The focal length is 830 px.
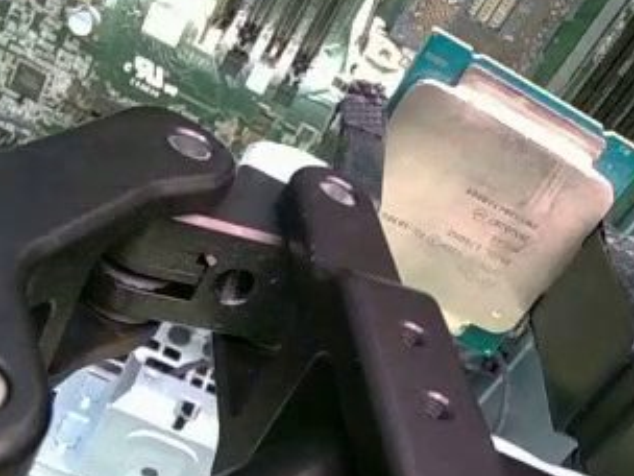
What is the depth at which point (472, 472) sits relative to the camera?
7.1 centimetres

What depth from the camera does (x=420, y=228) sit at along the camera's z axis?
0.481 ft

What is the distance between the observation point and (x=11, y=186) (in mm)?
86

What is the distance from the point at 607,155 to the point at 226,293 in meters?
0.074

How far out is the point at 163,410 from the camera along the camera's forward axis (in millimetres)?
287

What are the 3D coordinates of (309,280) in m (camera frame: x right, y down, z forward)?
(-0.001, 0.005, 0.095)

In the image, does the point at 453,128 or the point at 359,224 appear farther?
the point at 453,128

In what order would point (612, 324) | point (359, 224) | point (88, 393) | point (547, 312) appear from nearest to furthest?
point (359, 224) → point (612, 324) → point (547, 312) → point (88, 393)

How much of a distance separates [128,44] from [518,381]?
20.1 centimetres

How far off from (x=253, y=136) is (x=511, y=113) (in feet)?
0.609

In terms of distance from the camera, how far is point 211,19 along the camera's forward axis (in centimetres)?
28.8

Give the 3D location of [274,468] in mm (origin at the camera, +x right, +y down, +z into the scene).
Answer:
(-4, 20, 73)

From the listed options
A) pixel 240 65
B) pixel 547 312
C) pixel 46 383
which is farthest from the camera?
pixel 240 65

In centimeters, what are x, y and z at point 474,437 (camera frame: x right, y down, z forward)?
(1.5, 1.9, 7.6)

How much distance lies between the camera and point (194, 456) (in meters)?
0.296

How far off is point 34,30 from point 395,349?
0.871ft

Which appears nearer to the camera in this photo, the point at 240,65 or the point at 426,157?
the point at 426,157

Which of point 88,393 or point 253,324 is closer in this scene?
point 253,324

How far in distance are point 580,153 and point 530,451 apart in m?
0.190

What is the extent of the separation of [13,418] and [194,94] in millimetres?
260

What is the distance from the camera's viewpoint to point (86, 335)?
0.101 m

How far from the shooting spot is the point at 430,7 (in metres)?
0.283

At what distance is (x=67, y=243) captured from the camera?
8.4 cm
